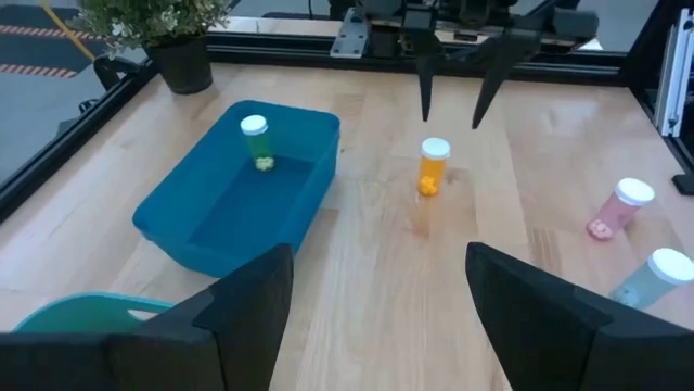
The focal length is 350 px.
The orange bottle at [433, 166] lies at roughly 343 mm from the camera.
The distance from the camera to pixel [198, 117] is 481 mm.
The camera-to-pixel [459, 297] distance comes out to 298 mm.
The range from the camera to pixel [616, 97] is 487 mm.
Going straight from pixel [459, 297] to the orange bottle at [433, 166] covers 124 mm.
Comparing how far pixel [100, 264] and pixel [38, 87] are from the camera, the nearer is pixel [100, 264].
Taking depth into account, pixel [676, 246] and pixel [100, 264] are 542 mm apart.
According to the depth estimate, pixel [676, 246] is 326 mm from the camera.
